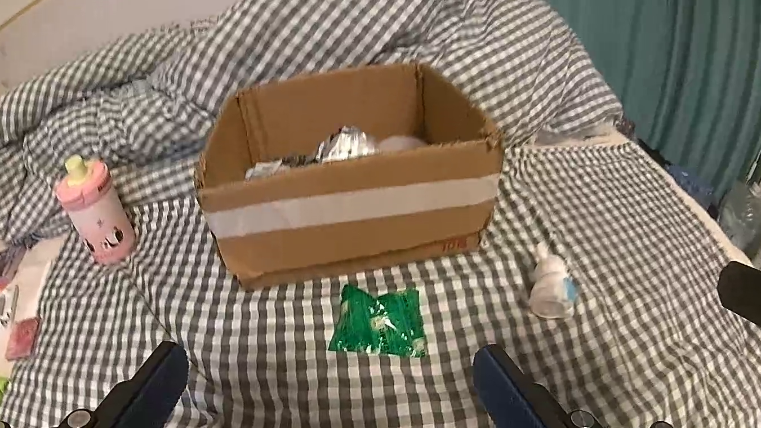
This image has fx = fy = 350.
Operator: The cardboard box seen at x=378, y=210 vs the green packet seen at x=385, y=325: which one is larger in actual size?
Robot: The cardboard box.
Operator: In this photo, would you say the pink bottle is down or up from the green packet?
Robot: Up.
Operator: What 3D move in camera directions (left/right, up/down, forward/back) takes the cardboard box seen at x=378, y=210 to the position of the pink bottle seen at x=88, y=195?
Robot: Left by 34.6 cm, then up by 3.3 cm, then forward by 5.9 cm.
